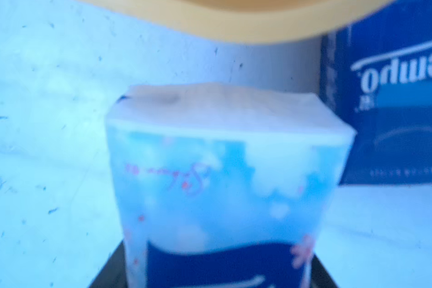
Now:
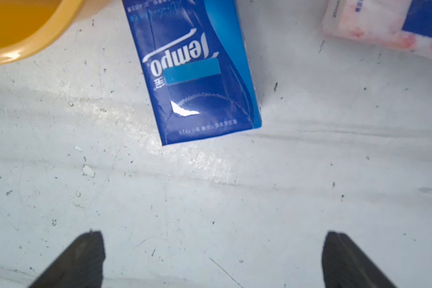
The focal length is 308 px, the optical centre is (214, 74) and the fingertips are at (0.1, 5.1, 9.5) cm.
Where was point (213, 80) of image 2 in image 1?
out of view
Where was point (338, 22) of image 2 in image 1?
out of view
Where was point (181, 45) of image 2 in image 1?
[418, 55]
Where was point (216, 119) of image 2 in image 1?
[427, 162]
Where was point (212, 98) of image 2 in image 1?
out of view
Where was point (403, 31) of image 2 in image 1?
out of view
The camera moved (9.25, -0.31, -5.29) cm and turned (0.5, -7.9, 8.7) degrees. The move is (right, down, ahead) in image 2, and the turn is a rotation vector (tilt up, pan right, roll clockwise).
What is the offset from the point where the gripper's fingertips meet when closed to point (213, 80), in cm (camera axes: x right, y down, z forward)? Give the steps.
Same point in image 1: out of view, so can't triangulate
Estimated depth: about 14.5 cm
Right of the camera = (x - centre x) * depth / focal length = (213 - 214) * 14.5 / 308 = 0.0 cm
Down from the camera = (y - centre y) * depth / focal length = (80 - 74) * 14.5 / 308 = 0.3 cm
Offset = (right, down, depth) - fingertips = (0.0, 0.3, 14.5) - (0.1, 5.1, 9.5) = (-0.1, -4.8, 5.0) cm
Would the fingertips close on that exact spot? no
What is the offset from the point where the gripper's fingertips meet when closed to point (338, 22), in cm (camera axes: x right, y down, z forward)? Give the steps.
Same point in image 1: out of view, so can't triangulate
Estimated depth: about 13.3 cm
Right of the camera: about 5.4 cm
Down from the camera: about -2.1 cm
Offset = (right, down, depth) - fingertips = (5.4, -2.1, 13.3) - (0.1, 5.1, 9.5) = (5.3, -7.2, 3.8) cm
Would the fingertips close on that exact spot? no
